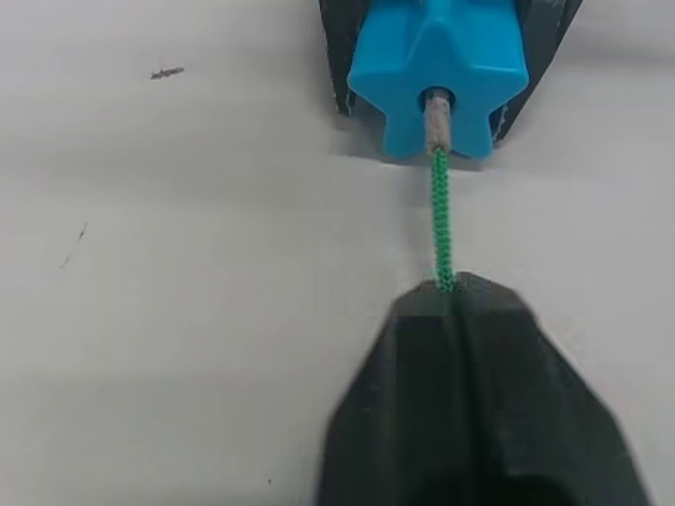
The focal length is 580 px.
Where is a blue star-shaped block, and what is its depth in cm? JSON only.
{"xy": [441, 34], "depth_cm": 10.1}
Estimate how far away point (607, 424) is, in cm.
6.6
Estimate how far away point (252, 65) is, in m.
0.14
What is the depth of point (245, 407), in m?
0.09
